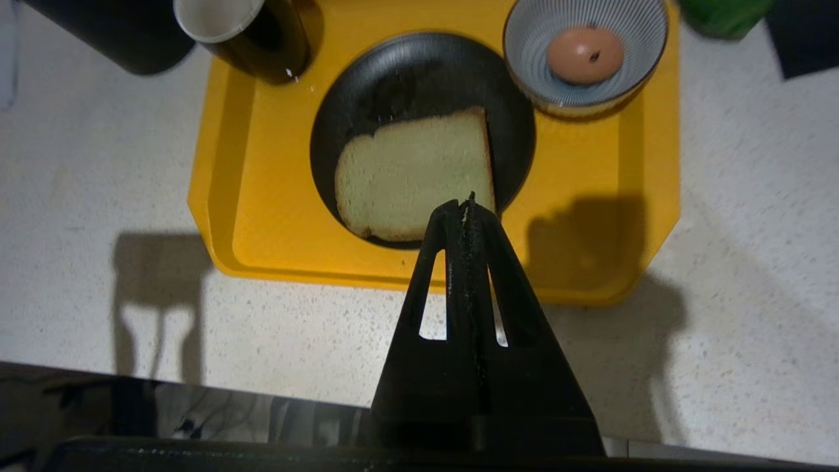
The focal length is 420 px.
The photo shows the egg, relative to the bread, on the right.
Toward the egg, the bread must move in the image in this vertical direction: up.
